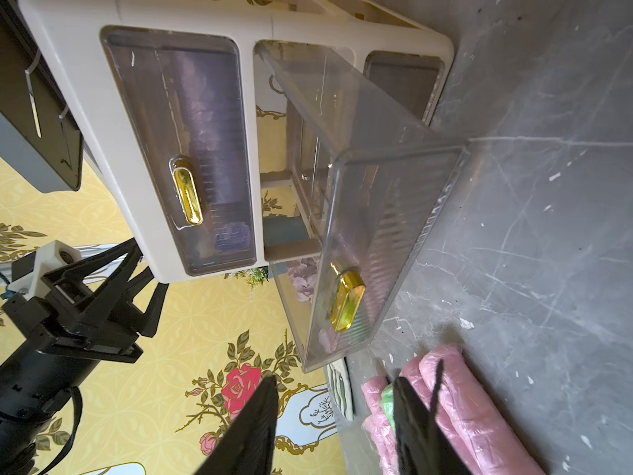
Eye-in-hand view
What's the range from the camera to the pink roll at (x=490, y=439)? About 19.8 centimeters
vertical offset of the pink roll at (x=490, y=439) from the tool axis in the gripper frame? Down by 12.4 centimeters
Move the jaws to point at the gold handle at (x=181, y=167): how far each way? Left by 10.6 centimeters, up by 4.6 centimeters
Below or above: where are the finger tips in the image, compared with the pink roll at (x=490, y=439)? Above
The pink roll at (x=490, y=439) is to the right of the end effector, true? Yes
